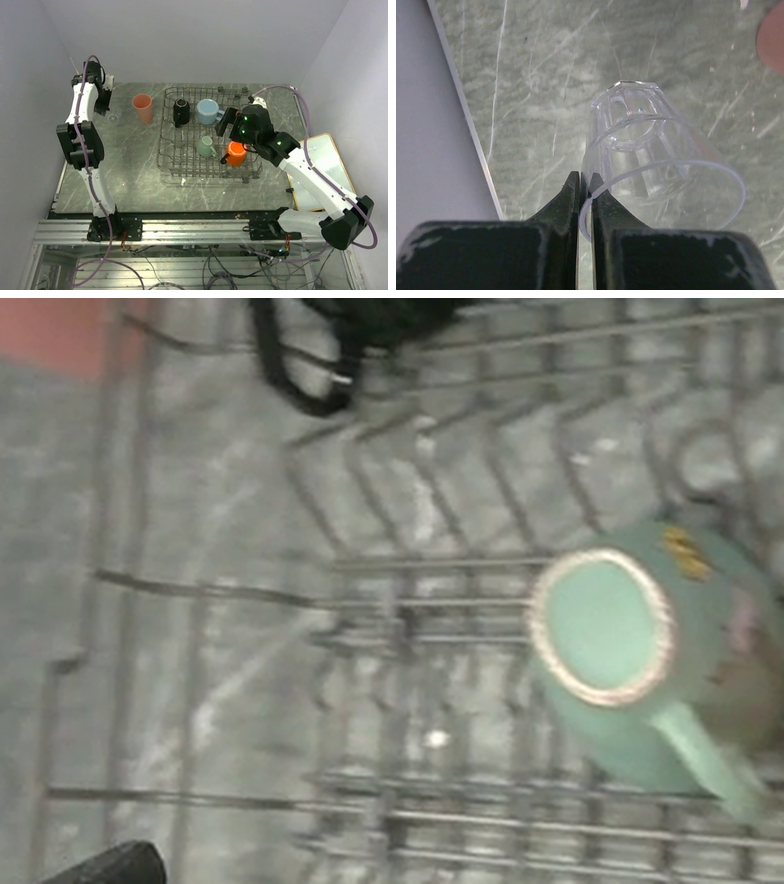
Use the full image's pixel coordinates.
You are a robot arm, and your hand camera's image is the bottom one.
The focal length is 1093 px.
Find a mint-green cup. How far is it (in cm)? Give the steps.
Pixel: (635, 638)
Opposite edges: (630, 783), (688, 524)
Span in the image = sqrt((688 - 630)^2 + (783 - 524)^2) = 265 px
Actual span: about 8.6 cm
Depth = focal length * actual span / span in the image = 1093 * 8.6 / 265 = 35.5 cm
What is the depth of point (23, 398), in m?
0.547
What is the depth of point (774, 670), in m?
0.351
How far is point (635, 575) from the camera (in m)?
0.325
